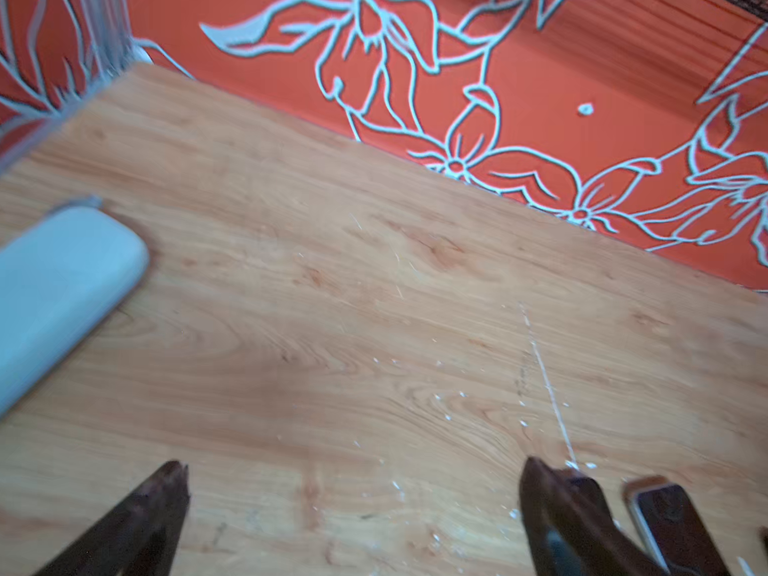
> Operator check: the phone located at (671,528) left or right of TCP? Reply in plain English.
Right, judging by the image.
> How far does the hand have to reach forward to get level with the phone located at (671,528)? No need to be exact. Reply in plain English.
Estimated 11 centimeters.
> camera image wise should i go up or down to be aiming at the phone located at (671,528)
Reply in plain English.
Nudge it down.
